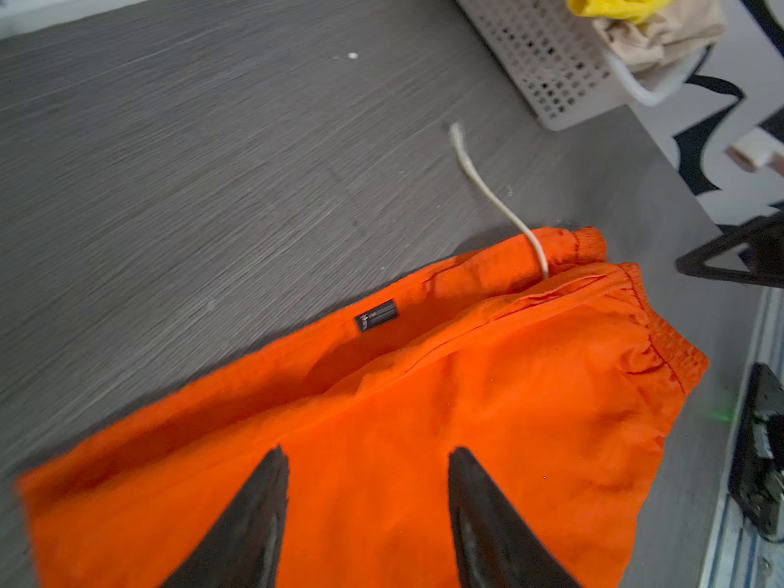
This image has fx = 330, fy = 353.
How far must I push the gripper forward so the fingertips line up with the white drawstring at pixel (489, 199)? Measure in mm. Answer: 284 millimetres along the approach axis.
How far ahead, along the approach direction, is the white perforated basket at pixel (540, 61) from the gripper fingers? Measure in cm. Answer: Roughly 36.1 centimetres.
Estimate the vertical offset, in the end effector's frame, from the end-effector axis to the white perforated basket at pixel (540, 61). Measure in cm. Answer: Move 12.8 centimetres up.
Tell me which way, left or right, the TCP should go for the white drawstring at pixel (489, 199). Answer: It's right for the white drawstring at pixel (489, 199).
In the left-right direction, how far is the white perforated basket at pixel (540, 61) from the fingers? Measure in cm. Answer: It's 19.9 centimetres to the right.
